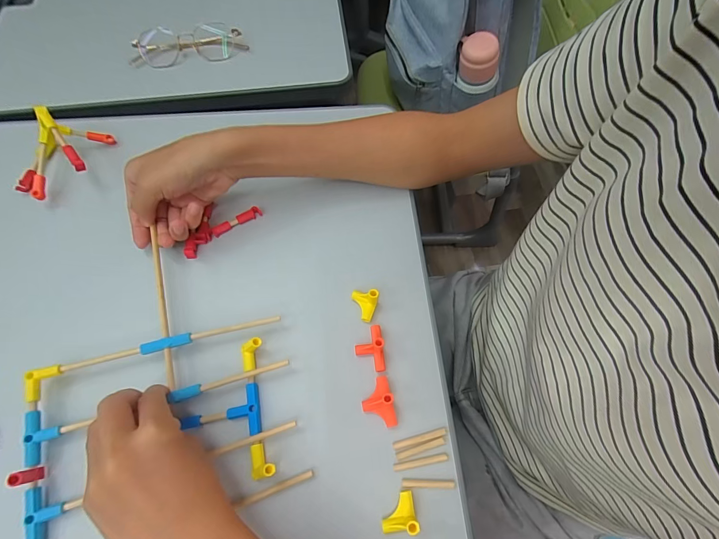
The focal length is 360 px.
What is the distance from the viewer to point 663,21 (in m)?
0.195

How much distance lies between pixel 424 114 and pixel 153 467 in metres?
0.372

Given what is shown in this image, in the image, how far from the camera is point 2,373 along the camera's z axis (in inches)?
12.79

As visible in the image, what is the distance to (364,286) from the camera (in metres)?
0.357

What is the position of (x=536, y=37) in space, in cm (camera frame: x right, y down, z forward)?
(32.8, -42.6, 66.1)

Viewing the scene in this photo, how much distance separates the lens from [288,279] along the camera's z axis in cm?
36.3

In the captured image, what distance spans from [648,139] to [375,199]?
0.245m

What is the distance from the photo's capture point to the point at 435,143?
0.359 metres

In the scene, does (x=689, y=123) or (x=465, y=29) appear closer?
(x=689, y=123)

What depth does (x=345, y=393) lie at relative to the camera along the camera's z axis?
0.309 metres

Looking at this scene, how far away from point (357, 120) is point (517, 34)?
47.8cm

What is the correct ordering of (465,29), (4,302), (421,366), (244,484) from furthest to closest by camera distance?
1. (465,29)
2. (4,302)
3. (421,366)
4. (244,484)

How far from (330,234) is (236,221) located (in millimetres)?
100

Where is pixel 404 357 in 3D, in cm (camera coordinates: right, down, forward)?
(4.2, 8.2, 32.4)

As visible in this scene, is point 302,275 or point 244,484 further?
point 302,275

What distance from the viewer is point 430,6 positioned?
65.4 centimetres

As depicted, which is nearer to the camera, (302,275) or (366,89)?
(302,275)

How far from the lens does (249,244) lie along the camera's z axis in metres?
0.379

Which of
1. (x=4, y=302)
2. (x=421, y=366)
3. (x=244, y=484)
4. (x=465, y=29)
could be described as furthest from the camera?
(x=465, y=29)

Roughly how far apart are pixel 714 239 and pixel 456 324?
1.122ft

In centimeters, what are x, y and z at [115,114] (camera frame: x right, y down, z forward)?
(-31.0, -19.7, 47.2)

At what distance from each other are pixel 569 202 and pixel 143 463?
13.53 inches

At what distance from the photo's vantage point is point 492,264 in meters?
1.090
